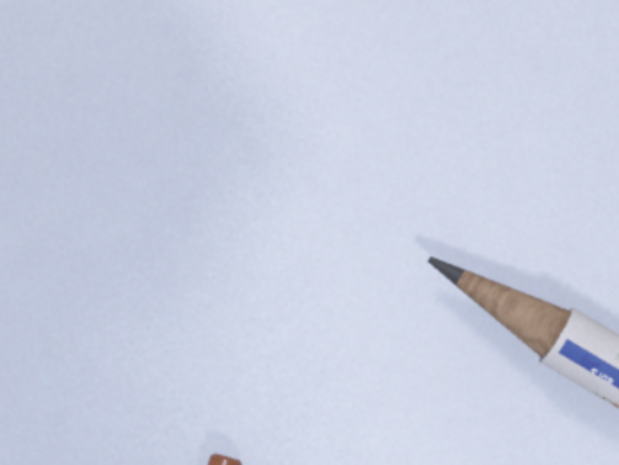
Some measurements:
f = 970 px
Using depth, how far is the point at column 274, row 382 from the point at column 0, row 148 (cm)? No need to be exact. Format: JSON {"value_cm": 11}
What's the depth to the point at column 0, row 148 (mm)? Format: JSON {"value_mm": 308}
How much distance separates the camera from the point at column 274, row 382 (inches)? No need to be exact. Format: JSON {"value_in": 11}
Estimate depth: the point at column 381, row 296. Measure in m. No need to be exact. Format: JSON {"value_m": 0.29}
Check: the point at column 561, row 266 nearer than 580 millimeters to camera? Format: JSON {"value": true}
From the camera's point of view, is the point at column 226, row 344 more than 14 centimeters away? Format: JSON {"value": true}
